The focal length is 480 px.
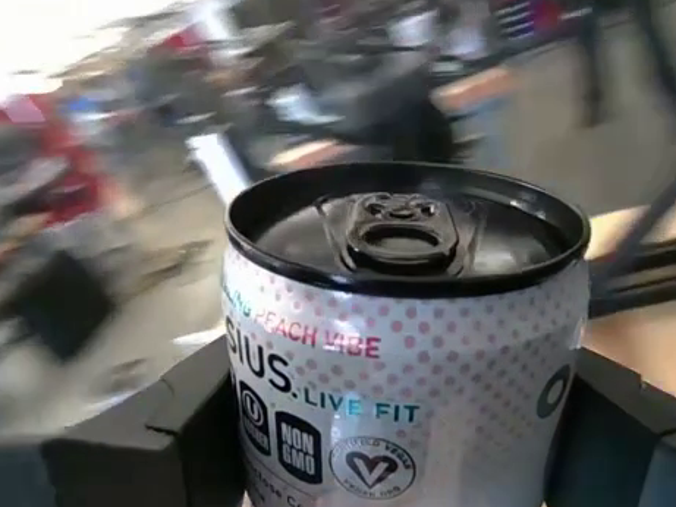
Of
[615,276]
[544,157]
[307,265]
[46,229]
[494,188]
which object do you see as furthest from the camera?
[46,229]

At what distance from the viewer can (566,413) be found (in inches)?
3.03

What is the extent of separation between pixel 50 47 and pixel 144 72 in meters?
0.724

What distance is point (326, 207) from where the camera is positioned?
9.0 cm

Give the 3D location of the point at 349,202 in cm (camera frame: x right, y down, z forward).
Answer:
(0.2, -1.0, 9.1)

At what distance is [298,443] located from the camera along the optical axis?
0.067 metres

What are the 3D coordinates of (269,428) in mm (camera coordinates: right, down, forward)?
(-10, 26, 70)

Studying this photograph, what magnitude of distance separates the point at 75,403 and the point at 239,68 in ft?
9.620

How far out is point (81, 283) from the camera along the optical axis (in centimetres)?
340.8

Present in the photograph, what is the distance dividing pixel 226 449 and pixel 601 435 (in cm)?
5.9

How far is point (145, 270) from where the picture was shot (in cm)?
406.8

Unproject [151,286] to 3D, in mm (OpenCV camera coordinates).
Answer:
(-1506, 268, 3869)

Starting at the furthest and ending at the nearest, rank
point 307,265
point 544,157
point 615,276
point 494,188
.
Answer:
point 544,157 > point 615,276 > point 494,188 > point 307,265

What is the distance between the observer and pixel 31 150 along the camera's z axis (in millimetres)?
4041

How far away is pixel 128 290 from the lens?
3.914 meters

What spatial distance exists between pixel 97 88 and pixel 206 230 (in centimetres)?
148.4

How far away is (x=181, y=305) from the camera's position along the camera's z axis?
332.3 centimetres

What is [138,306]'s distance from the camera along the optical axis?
3.626 meters

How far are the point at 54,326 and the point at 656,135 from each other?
3768 millimetres

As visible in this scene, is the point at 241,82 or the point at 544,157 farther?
the point at 241,82

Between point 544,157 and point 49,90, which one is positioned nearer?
point 544,157

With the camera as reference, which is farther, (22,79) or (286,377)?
(22,79)

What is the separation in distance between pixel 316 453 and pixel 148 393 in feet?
0.084
